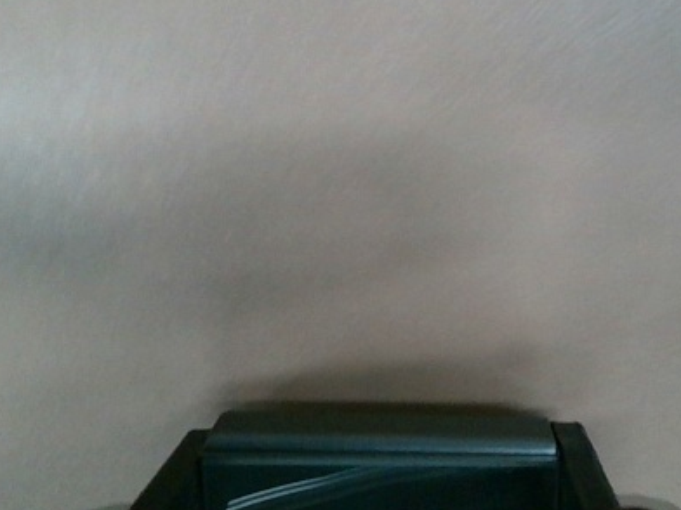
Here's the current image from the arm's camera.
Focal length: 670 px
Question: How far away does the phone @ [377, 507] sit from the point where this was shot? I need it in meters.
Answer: About 0.133 m

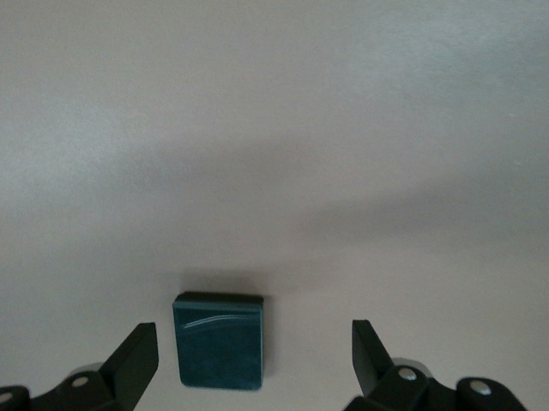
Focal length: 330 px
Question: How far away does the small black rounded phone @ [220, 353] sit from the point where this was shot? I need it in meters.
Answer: About 0.264 m

